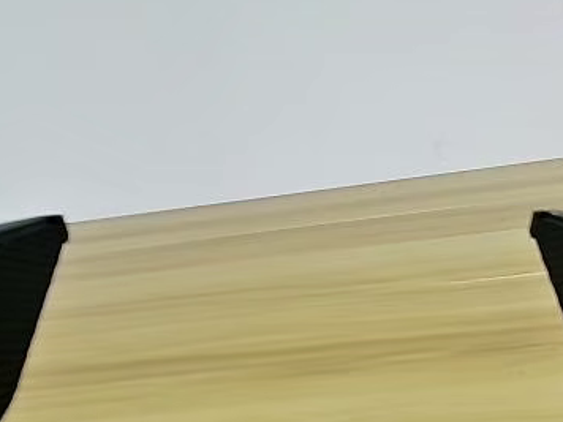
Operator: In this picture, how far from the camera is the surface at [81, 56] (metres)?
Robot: 0.576
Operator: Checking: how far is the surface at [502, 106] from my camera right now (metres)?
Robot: 0.595
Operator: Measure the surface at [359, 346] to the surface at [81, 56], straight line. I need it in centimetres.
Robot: 48.4
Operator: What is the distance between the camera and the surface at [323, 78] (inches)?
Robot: 23.3
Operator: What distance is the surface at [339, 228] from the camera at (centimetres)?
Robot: 51.5
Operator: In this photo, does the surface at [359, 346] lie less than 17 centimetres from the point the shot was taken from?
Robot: no
